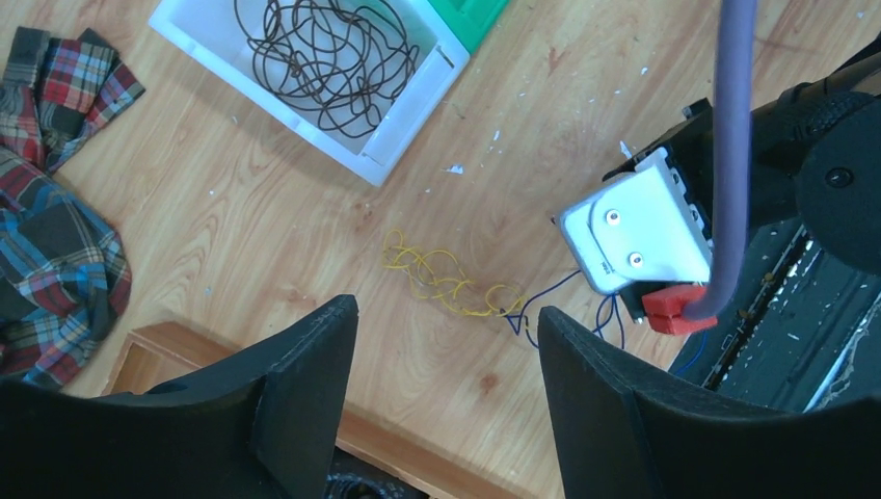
<question>which way do i move the gripper sideways to line up with the white bin at [196, 23]?</question>
<answer>Left.</answer>
<question>In this gripper-camera shot, is the plaid cloth at [72, 87] positioned within 100 cm of the fingertips, measured point to point? Answer yes or no.</question>
<answer>Yes.</answer>
<question>Assess: does a 10 cm forward motion of the gripper leave the fingertips short of the white bin at [196, 23]? Answer yes or no.</question>
<answer>Yes.</answer>
